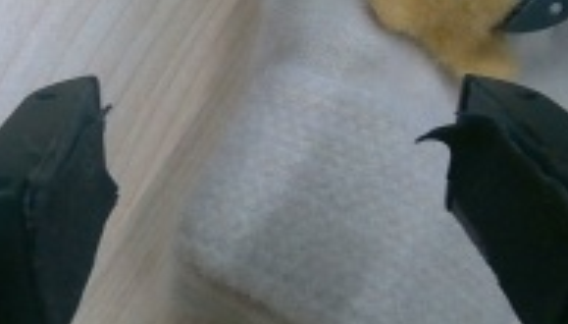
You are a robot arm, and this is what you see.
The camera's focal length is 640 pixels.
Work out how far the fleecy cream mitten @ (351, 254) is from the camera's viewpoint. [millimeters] From where the picture was taken, the fleecy cream mitten @ (351, 254) is about 142 mm away.
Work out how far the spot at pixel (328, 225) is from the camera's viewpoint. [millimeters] From where the picture was taken, the spot at pixel (328, 225) is about 142 mm away.
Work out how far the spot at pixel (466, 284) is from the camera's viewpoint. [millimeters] From where the picture was taken, the spot at pixel (466, 284) is about 149 mm away.
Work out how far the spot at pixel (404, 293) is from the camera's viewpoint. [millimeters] From where the picture was taken, the spot at pixel (404, 293) is about 145 mm away.
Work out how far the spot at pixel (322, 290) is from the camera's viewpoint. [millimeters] From where the picture was taken, the spot at pixel (322, 290) is about 141 mm away.
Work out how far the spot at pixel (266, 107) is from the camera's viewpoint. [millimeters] From where the picture was taken, the spot at pixel (266, 107) is about 148 mm away.
